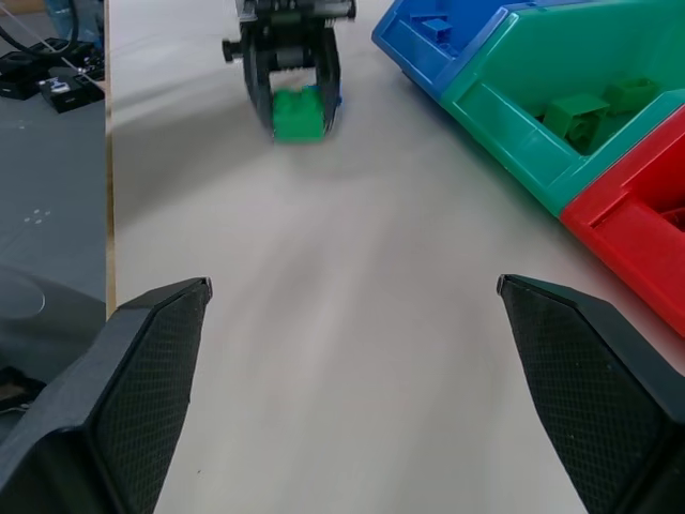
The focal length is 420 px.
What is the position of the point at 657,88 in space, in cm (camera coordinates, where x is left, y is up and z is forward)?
(-22.8, 11.9, 29.7)

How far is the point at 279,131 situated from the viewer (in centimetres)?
27.6

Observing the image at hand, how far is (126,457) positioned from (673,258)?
203 mm

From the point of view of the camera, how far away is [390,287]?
0.207 metres

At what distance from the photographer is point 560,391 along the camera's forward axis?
0.078m

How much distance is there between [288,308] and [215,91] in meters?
0.231

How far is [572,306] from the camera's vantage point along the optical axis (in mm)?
77

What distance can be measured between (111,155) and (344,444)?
239 millimetres

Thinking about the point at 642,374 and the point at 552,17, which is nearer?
the point at 642,374

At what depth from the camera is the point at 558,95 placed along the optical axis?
0.956ft

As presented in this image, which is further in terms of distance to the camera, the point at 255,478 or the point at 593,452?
the point at 255,478

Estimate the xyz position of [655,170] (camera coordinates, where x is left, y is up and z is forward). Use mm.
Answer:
(-139, 37, 182)

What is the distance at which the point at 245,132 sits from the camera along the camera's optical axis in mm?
305

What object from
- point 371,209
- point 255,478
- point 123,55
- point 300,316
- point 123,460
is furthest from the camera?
point 123,55

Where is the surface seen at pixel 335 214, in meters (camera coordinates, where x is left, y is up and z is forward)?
(0.001, 0.024, 0.244)

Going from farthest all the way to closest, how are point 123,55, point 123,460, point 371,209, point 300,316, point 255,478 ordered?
point 123,55 → point 371,209 → point 300,316 → point 255,478 → point 123,460

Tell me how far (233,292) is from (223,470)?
3.22 inches

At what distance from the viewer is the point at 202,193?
258 mm

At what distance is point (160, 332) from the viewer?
7.5cm

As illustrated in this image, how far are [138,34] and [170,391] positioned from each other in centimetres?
47.0

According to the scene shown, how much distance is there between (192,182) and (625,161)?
23.3cm

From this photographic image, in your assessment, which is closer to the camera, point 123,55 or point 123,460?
point 123,460

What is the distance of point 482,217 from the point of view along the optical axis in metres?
0.238
